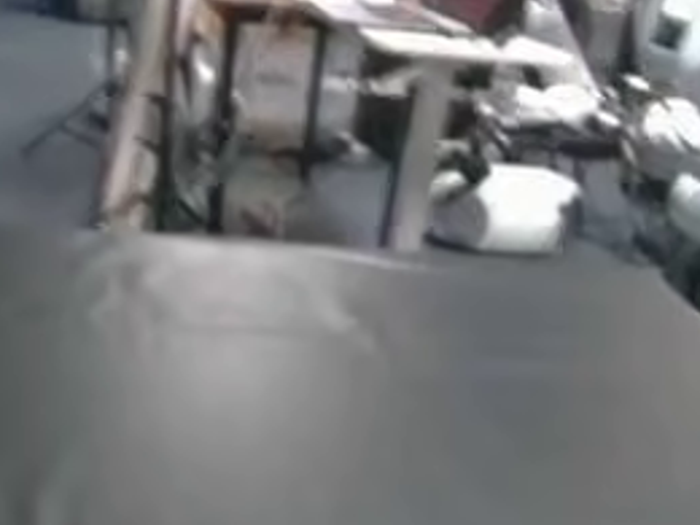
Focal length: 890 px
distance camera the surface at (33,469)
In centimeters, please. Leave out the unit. 35.2
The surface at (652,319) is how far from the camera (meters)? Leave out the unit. 0.599
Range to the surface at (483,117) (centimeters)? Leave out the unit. 198.2
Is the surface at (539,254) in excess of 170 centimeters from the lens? yes
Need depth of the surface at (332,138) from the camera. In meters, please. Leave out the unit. 3.924
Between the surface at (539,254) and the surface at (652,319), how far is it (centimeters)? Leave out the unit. 244.3
